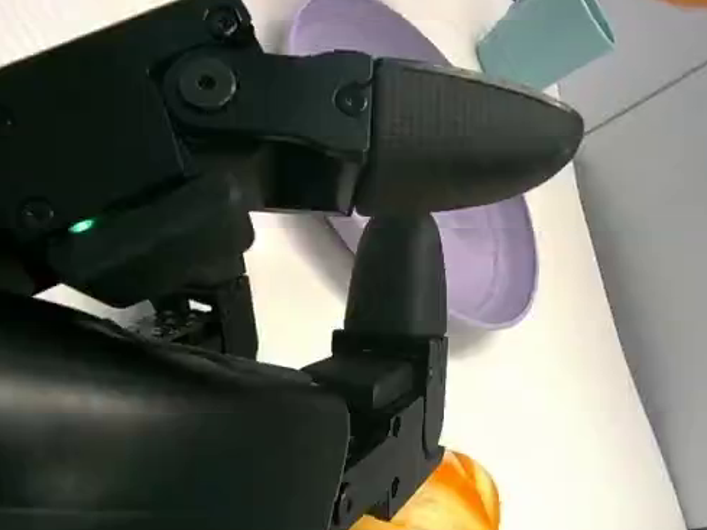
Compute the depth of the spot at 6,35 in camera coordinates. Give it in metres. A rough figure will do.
About 0.18 metres.
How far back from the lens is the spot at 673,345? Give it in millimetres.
About 487 millimetres.
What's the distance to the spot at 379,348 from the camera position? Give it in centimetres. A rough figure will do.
About 13 centimetres.
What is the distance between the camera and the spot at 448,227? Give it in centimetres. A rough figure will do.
About 33 centimetres.
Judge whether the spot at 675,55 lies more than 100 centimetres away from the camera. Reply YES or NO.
NO.
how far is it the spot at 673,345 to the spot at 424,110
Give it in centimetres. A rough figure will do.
About 50 centimetres.
